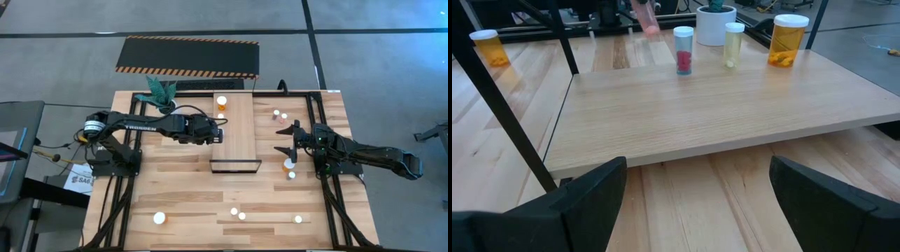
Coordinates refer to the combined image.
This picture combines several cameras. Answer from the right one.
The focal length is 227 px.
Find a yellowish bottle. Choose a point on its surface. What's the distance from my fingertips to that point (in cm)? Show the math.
Where the fingertips would meet: pixel (699, 165), depth ≈ 10.9 cm
Yellowish bottle: pixel (733, 44), depth ≈ 34.1 cm
Ahead = object depth - fingertip depth = 34.1 - 10.9 = 23.2 cm
Right of the fingertips ≈ 7.3 cm
Down from the fingertips ≈ -14.3 cm
Distance = √(ahead² + right² + down²) = √(23.2² + 7.3² + (-14.3)²) = 28.2 cm
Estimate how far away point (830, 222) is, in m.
0.070
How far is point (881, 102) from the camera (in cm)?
28.8
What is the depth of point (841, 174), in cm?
25.3
